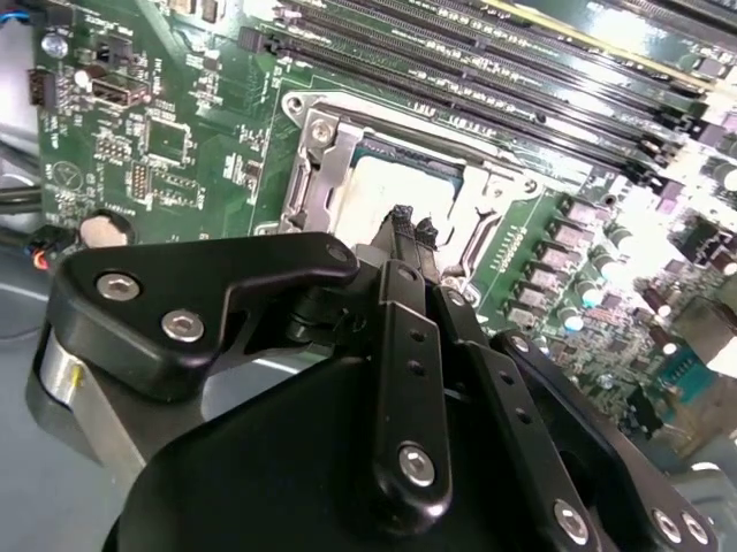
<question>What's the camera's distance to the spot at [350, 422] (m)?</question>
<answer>Around 0.074 m.</answer>
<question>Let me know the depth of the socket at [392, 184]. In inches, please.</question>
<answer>Around 6.8 in.</answer>
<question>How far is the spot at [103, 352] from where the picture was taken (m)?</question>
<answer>Around 0.068 m.</answer>
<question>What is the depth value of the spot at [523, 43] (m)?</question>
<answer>Around 0.150 m.</answer>
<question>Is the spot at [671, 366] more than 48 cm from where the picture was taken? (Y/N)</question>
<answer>N.</answer>
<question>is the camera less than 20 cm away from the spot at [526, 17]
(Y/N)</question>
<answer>Y.</answer>
